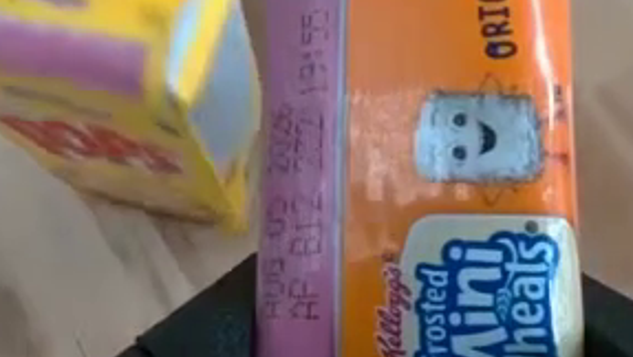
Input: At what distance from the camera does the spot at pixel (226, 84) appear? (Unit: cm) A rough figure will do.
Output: Somewhere near 19 centimetres.
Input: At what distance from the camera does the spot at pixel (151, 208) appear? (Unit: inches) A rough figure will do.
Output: I'd say 11 inches.
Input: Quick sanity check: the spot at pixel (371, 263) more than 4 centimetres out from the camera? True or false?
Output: true
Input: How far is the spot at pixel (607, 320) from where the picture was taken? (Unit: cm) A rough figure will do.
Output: Looks like 8 centimetres.
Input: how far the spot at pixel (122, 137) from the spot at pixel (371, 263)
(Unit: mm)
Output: Looks like 130 millimetres.
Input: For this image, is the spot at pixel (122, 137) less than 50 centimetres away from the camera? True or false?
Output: true
